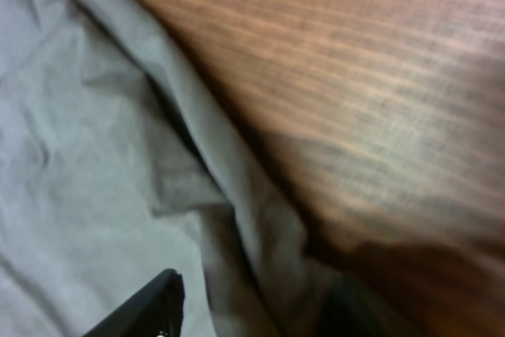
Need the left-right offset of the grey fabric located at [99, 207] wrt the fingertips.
left 3.4 in
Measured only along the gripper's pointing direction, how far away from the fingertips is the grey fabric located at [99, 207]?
approx. 3.5 in
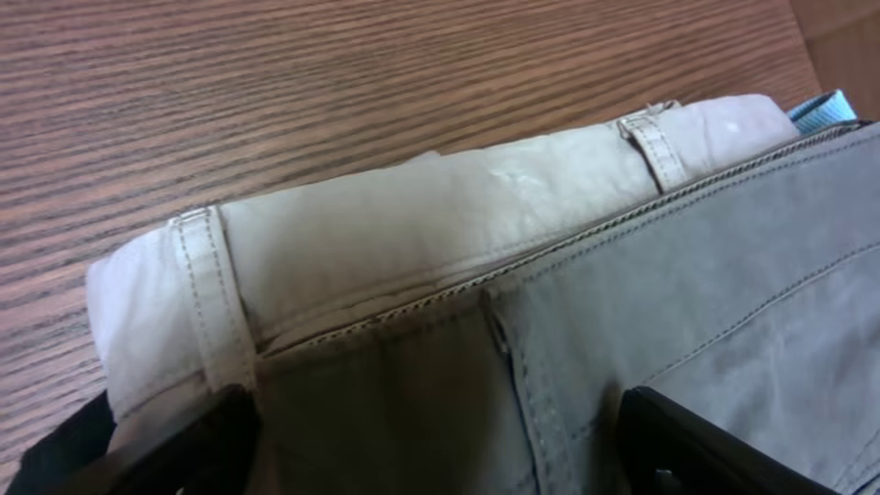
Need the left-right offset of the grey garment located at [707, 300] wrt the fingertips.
right 2.8 in
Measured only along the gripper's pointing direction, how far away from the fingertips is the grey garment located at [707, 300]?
approx. 1.2 in
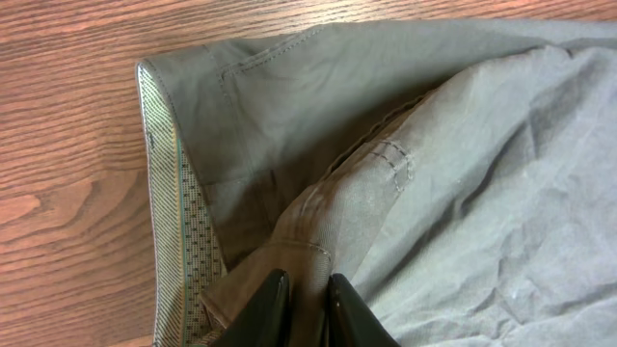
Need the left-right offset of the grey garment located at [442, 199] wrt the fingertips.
right 3.6 in
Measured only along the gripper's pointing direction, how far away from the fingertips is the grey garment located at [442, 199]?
approx. 4.5 in
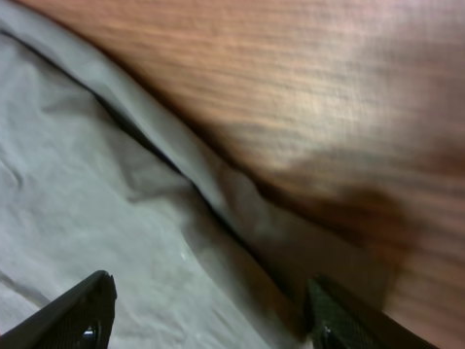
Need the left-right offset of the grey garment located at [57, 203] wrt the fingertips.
left 4.2 in
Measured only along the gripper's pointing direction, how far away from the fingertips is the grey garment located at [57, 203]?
approx. 4.7 in
